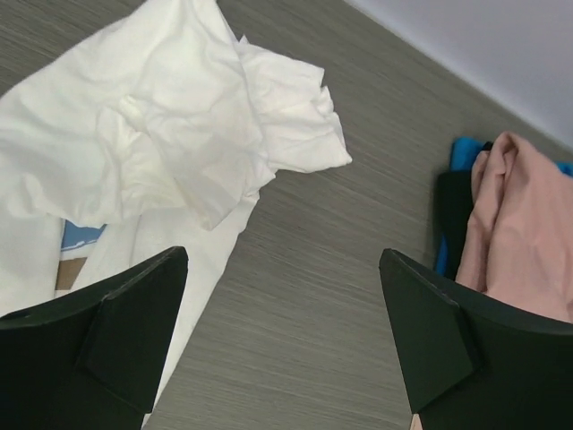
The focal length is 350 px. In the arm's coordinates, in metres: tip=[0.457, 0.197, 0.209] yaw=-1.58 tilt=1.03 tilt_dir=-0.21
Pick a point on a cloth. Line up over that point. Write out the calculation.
Cloth: at (152, 133)
Spot straight below the gripper: (220, 257)
Gap right in the image: about -0.063 m
Gap up in the image: about 0.100 m
Image right, in the arm's axes = (cos(yaw), sin(yaw)) = (cos(-1.58), sin(-1.58)) = (-0.009, -1.000)
Image up, in the arm's axes = (-sin(yaw), cos(yaw)) = (1.000, -0.009)
Move = gap right * image right + gap up * image up = -0.063 * (-0.009, -1.000) + 0.100 * (1.000, -0.009) = (0.101, 0.062) m
Goal = tip + move = (0.457, 0.197) + (0.101, 0.062) = (0.558, 0.259) m
Distance to move = sqrt(0.101^2 + 0.062^2) = 0.119 m
Lined up already (within 0.02 m)? 0.119 >= 0.02, so no
